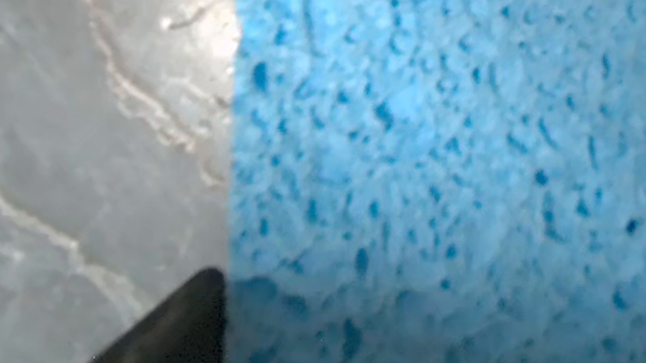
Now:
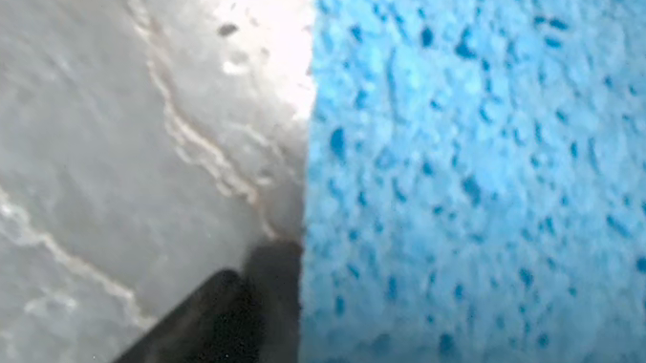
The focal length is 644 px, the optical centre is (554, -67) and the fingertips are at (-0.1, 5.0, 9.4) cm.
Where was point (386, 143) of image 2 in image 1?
[304, 75]
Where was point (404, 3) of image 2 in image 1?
out of view
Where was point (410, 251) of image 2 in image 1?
[328, 174]
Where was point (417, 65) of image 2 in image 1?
[332, 4]
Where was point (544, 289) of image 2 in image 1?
[452, 204]
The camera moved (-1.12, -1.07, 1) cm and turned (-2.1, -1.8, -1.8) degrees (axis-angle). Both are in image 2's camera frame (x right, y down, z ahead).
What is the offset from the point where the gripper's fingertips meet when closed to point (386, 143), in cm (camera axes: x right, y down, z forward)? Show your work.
Same point in image 1: (304, 75)
Lens distortion: small
Without the rotation = (304, 75) rotated by (2.1, 1.8, 1.8) degrees = (325, 42)
Shift in y = 42 − 143 = -101 px
Pixels from centre = 42 − (-67) = 109 px
Depth = (focal length × move down − pixels from centre × move ahead) ÷ shift = (644 × (-1.07) − 109 × 1) ÷ (-101) = (-689.08 − 109) ÷ (-101) = -798.08 ÷ (-101) = 7.9 cm
Right of the camera ≈ -2.1 cm
Down from the camera ≈ 2.4 cm
Offset = (right, down, depth) − fingertips = (-2.1, 2.4, 7.9) − (-0.1, 5.0, 9.4) = (-2.0, -2.6, -1.5) cm
Between the fingers? no
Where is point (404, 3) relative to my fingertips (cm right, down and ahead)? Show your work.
Same point in image 1: out of view, so can't triangulate
Depth by eye ≈ 8.1 cm
Right of the camera = (x − centre x) × depth ÷ focal length = (404 − 554) × 8.1 ÷ 644 = -1.9 cm
Down from the camera = (y − centre y) × depth ÷ focal length = (3 − (-67)) × 8.1 ÷ 644 = 0.9 cm
Offset = (right, down, depth) − fingertips = (-1.9, 0.9, 8.1) − (-0.1, 5.0, 9.4) = (-1.8, -4.1, -1.3) cm
Between the fingers? no
